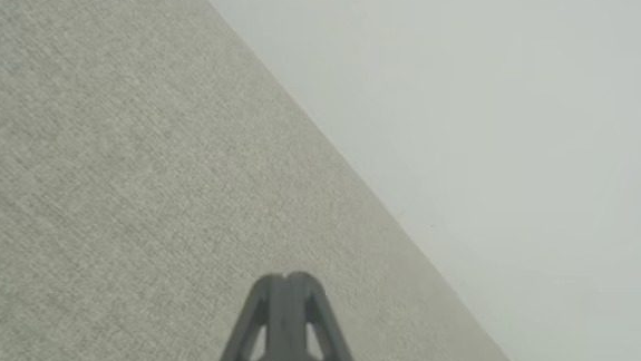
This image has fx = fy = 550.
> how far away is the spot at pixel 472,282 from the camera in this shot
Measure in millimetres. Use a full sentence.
The picture puts the spot at pixel 472,282 at a depth of 760 millimeters.
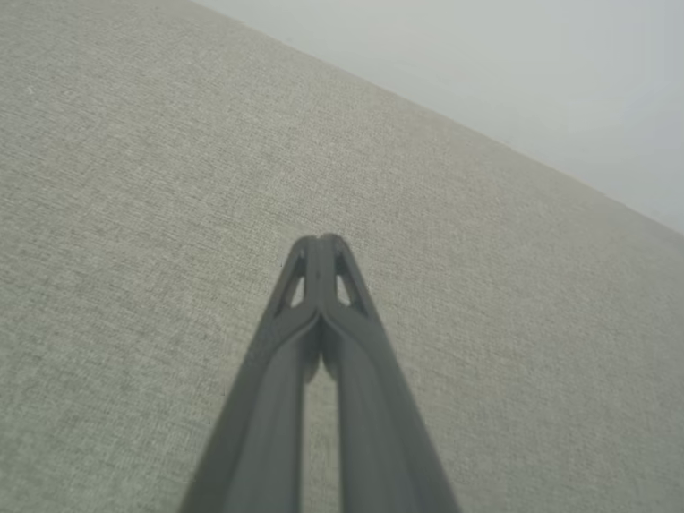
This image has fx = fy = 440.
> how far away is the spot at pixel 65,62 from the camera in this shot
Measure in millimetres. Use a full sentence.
The picture puts the spot at pixel 65,62 at a depth of 260 millimeters.
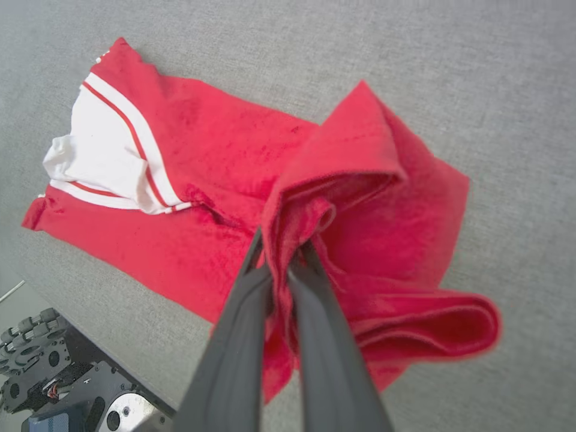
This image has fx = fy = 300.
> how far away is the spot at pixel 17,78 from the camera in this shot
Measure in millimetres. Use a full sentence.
The picture puts the spot at pixel 17,78 at a depth of 319 millimeters.
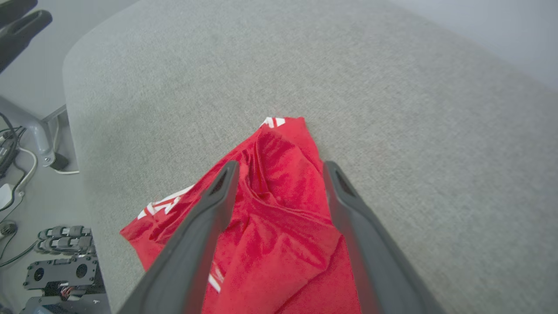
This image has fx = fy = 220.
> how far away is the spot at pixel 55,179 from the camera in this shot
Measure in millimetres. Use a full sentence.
The picture puts the spot at pixel 55,179 at a depth of 716 millimeters.
